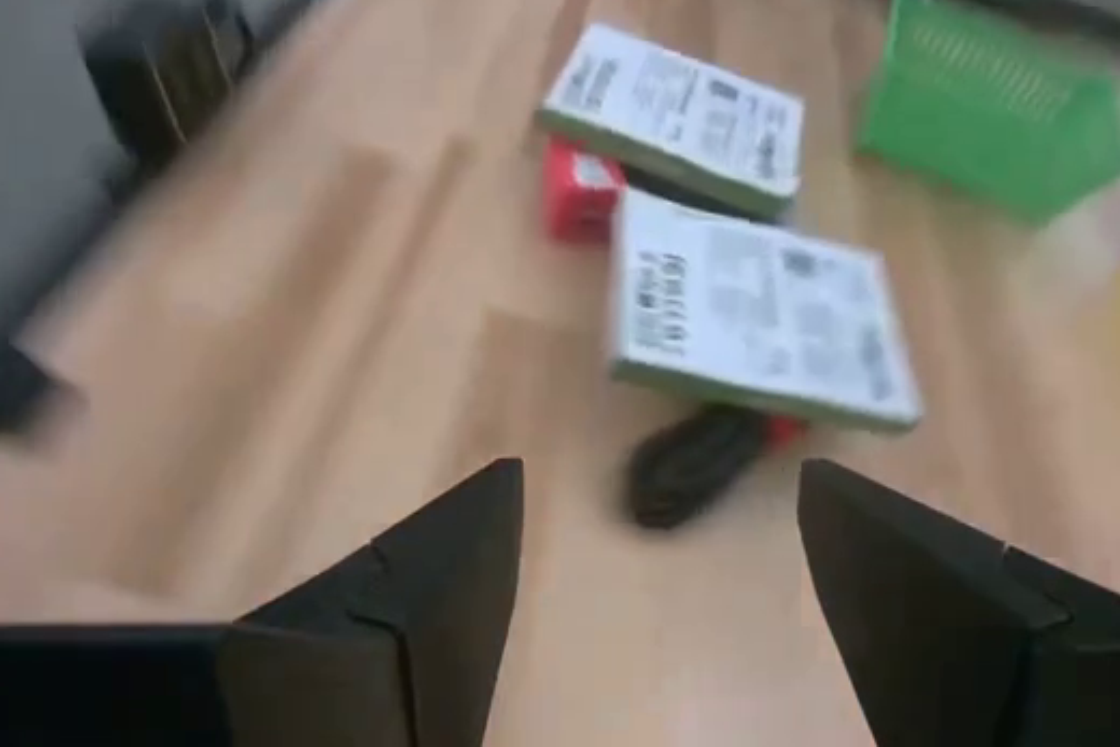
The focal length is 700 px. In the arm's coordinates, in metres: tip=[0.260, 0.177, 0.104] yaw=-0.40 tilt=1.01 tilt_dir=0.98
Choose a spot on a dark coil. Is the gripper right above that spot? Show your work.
Dark coil: pixel (694, 459)
Where the gripper would land: (510, 665)
Gap right in the picture ≈ 0.054 m
Gap up in the picture ≈ 0.066 m
Picture right, in the arm's axes = (cos(yaw), sin(yaw)) = (cos(-0.40), sin(-0.40)) = (0.921, -0.389)
Picture up, in the arm's axes = (-sin(yaw), cos(yaw)) = (0.389, 0.921)
Move = gap right * picture right + gap up * picture up = 0.054 * (0.921, -0.389) + 0.066 * (0.389, 0.921) = (0.075, 0.040) m
Goal = tip + move = (0.260, 0.177) + (0.075, 0.040) = (0.335, 0.217) m
Distance to move = sqrt(0.075^2 + 0.040^2) = 0.085 m
Lined up (within 0.02 m)? 0.085 >= 0.02, so no
